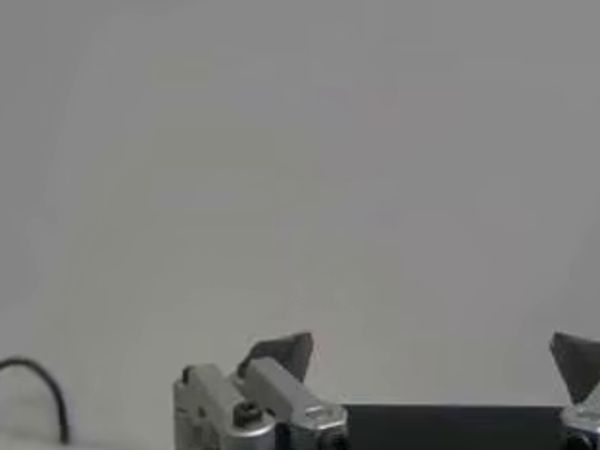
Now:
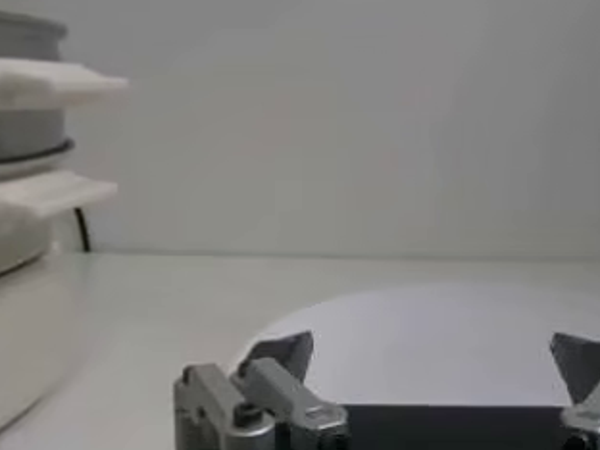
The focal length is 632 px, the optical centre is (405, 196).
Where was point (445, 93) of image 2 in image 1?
[495, 295]
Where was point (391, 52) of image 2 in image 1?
[428, 240]
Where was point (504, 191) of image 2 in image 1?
hidden
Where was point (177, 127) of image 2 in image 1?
[173, 309]
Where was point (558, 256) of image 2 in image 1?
out of view
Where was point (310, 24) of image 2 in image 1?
[332, 199]
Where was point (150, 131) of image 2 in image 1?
[144, 311]
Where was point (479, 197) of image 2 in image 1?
hidden
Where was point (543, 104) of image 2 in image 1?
out of view
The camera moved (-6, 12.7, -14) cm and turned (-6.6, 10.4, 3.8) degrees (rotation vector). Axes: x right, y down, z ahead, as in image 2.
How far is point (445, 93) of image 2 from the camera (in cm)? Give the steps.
In image 1: (495, 295)
Lens distortion: small
With the camera's turn undone = (495, 295) rotated by (6.6, -10.4, -3.8) degrees = (383, 218)
Parallax in y = 218 - 93 = 125 px
Pixels from centre = 218 - 196 = 22 px
Depth = (focal length · move down - pixels from centre · move ahead) / parallax = (632 · 12.7 - 22 · (-14)) / 125 = (8026.4 - (-308)) / 125 = 8334.4 / 125 = 66.7 cm
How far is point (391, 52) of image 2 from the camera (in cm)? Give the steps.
In image 1: (428, 240)
Lens distortion: small
With the camera's turn undone = (428, 240) rotated by (6.6, -10.4, -3.8) degrees = (313, 169)
Parallax in y = 169 - 52 = 117 px
Pixels from centre = 169 - 196 = -27 px
Depth = (focal length · move down - pixels from centre · move ahead) / parallax = (632 · 12.7 - (-27) · (-14)) / 117 = (8026.4 - 378) / 117 = 7648.4 / 117 = 65.4 cm
